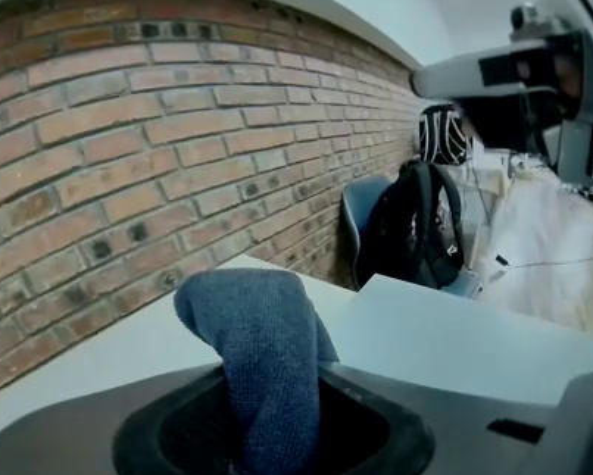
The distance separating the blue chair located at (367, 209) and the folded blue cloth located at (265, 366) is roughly 0.859 m.
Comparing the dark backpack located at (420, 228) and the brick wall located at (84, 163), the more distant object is the dark backpack.
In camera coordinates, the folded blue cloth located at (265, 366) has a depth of 0.072 m.
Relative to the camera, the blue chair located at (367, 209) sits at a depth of 0.866 m.
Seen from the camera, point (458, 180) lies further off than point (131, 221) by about 0.954 m.
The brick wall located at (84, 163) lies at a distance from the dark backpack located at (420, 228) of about 0.833 m.
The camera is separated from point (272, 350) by 0.074 m.
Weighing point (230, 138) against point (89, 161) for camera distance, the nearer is point (89, 161).
